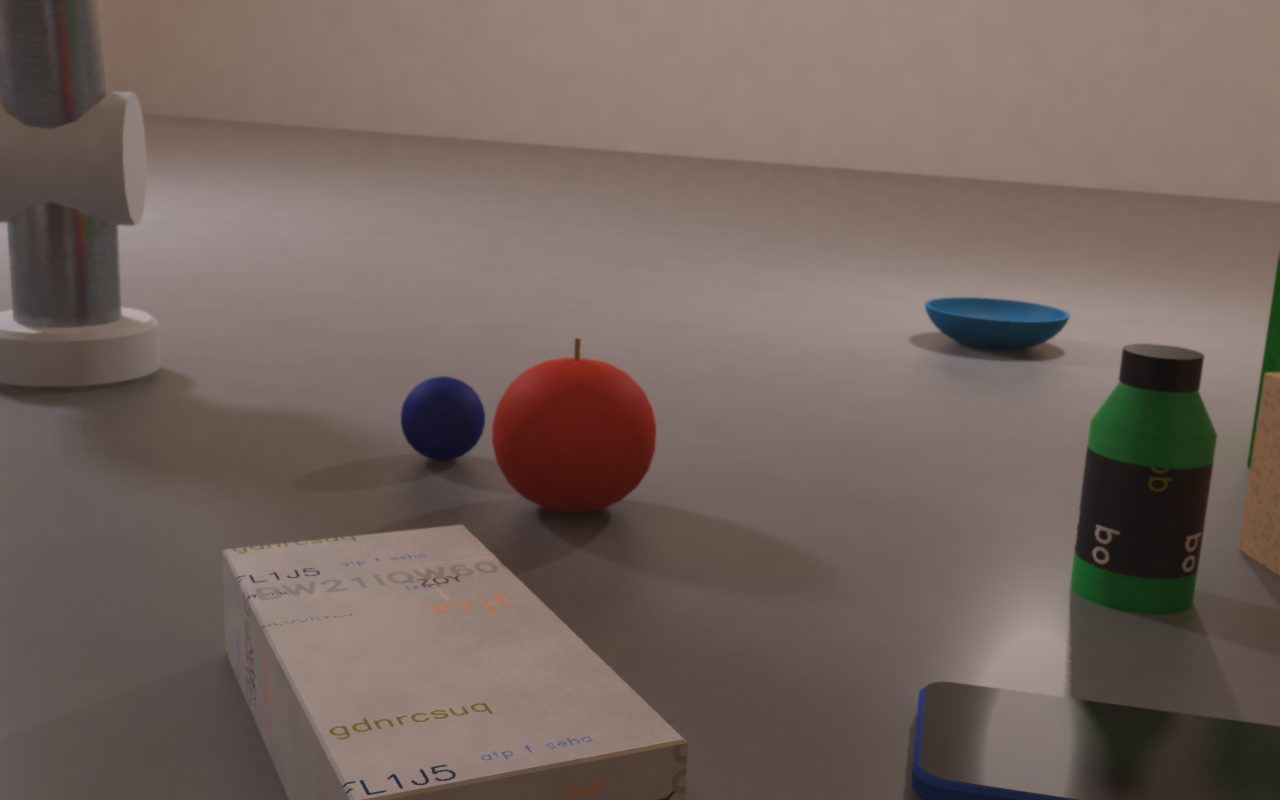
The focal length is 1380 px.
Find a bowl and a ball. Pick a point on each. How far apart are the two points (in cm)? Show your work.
Bowl: at (993, 329), depth ≈ 103.9 cm
Ball: at (442, 418), depth ≈ 68.4 cm
Gap in the image plane ≈ 36.9 cm
Depth gap = 103.9 − 68.4 = 35.5 cm
Straight-line distance = √(gap in the image plane² + depth gap²) = √(36.9² + 35.5²) = 51.2 cm
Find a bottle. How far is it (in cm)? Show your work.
Pixel: (1146, 486)
Opposite edges: (1129, 611), (1164, 345)
Apparent size = √((1164 − 1129)² + (611 − 345)²) = 268 px
Physical size ≈ 10.5 cm
Distance from the camera = focal length × physical size / apparent size = 1380 × 10.5 / 268 = 54.1 cm
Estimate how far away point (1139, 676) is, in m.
0.48
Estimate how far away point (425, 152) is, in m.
3.10
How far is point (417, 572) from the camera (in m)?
0.45
